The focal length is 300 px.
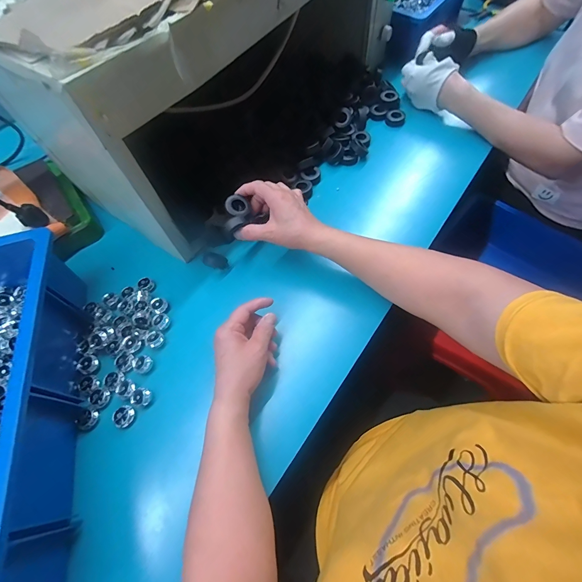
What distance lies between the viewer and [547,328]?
0.801 ft

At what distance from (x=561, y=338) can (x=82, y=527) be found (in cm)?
50.0

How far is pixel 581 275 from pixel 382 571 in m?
0.80

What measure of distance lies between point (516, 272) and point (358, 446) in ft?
2.12

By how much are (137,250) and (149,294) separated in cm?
10.9

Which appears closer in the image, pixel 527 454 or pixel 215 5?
pixel 527 454

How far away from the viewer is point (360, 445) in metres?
0.48

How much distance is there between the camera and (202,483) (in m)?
0.30

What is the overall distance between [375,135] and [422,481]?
58.3 centimetres

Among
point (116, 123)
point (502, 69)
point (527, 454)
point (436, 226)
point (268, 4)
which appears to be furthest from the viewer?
point (502, 69)

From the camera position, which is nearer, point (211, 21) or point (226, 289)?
point (211, 21)

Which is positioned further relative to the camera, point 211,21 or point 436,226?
point 436,226

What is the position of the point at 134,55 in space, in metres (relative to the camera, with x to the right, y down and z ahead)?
(-0.152, -0.230, 0.297)

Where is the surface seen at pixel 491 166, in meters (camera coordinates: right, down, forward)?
(0.474, -0.295, 0.721)

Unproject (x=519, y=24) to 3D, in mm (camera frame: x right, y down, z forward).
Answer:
(552, -643, 735)

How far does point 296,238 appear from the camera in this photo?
0.41m

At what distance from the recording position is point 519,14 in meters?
0.72

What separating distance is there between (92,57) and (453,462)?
18.62 inches

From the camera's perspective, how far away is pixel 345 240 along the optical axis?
1.289ft

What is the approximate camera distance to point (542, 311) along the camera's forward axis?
0.25 metres

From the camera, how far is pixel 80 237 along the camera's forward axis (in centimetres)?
51.5

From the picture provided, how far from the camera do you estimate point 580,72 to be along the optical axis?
552 mm

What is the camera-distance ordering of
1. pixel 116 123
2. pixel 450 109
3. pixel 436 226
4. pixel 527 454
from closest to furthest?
pixel 527 454, pixel 116 123, pixel 436 226, pixel 450 109
